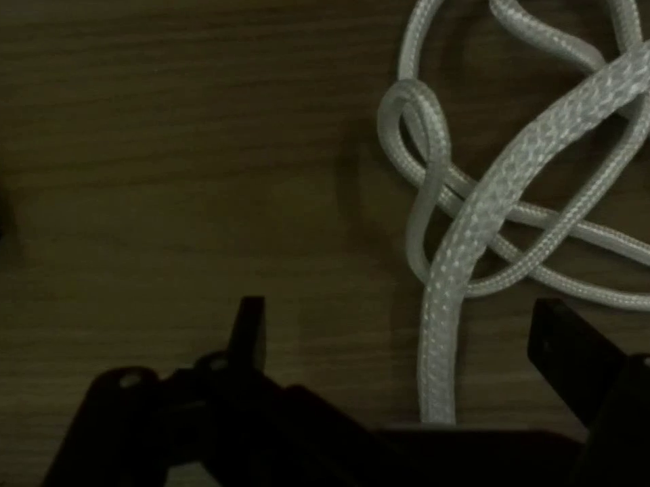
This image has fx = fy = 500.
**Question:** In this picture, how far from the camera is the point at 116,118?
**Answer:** 16.6 cm

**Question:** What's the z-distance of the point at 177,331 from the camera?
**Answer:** 19.0 cm

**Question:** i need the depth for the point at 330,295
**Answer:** 18.8 cm

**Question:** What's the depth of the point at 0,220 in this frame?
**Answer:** 17.4 cm

